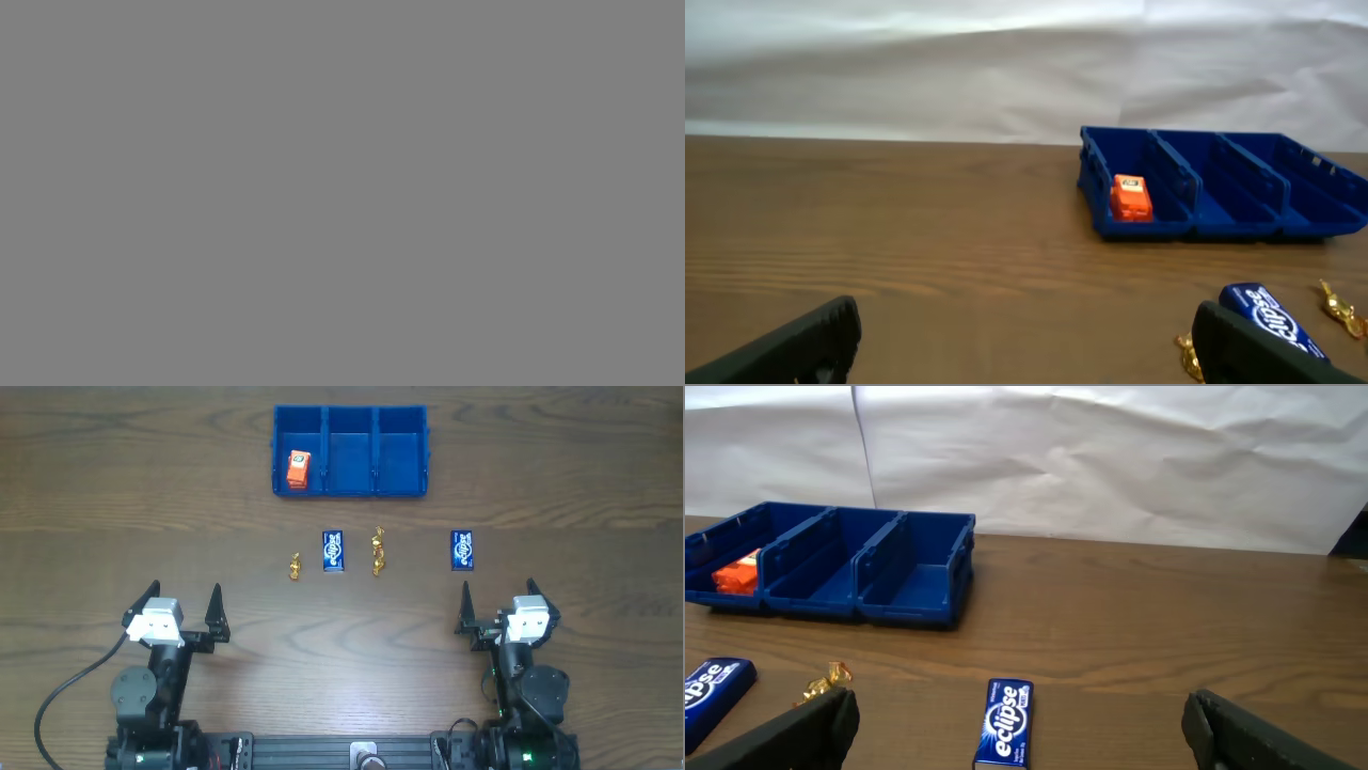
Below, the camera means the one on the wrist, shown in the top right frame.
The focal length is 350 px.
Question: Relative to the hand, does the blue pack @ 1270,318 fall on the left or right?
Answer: Right.

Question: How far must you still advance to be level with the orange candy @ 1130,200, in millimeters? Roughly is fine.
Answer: Approx. 284 mm.

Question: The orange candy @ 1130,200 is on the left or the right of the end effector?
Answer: Right.

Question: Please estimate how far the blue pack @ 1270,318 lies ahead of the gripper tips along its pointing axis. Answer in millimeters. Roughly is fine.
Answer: Approx. 148 mm.

